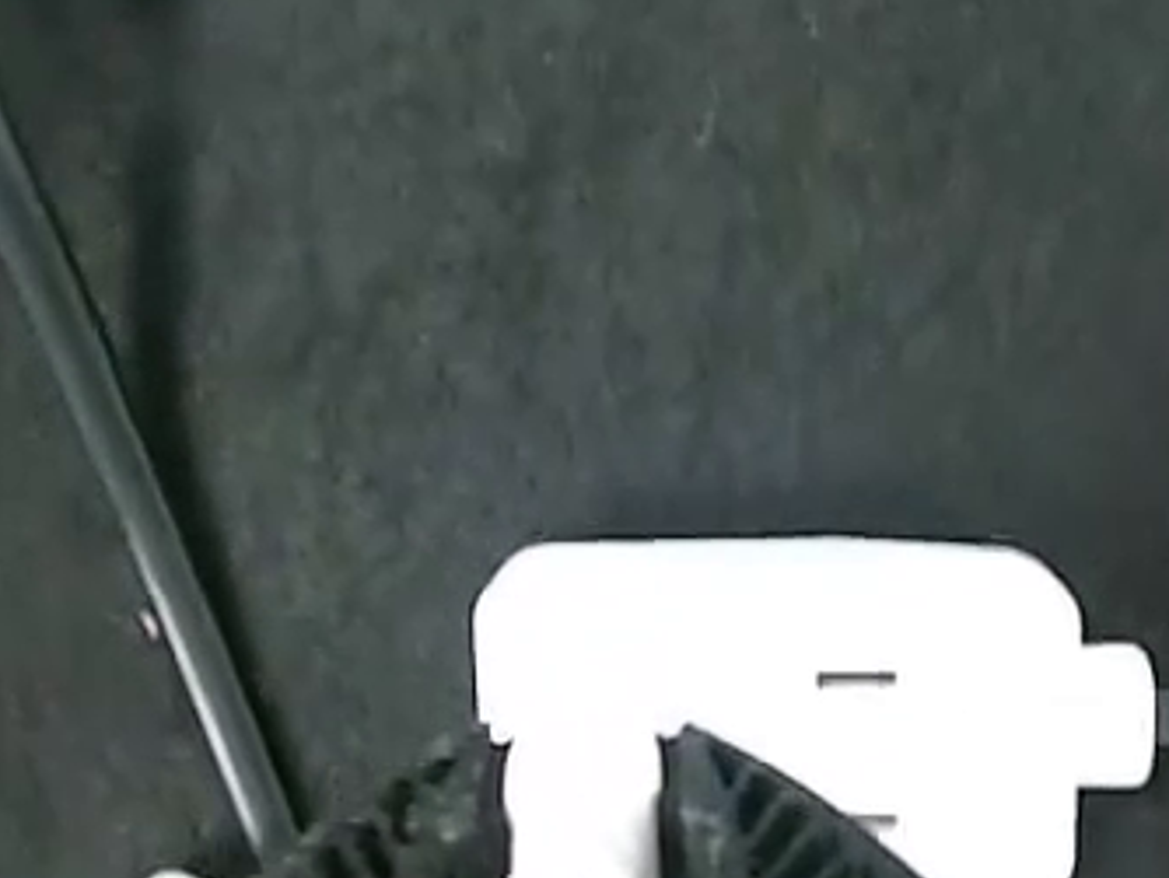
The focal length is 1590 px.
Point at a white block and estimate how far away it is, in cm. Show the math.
Pixel: (820, 704)
Endpoints: (510, 562), (1141, 782)
Size in the image = √((1141 − 510)² + (782 − 562)²) = 668 px
True size ≈ 5.6 cm
Depth = focal length × true size / size in the image = 1590 × 5.6 / 668 = 13.3 cm
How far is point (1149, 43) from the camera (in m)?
0.13
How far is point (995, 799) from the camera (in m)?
0.13
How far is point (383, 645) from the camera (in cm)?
14.2
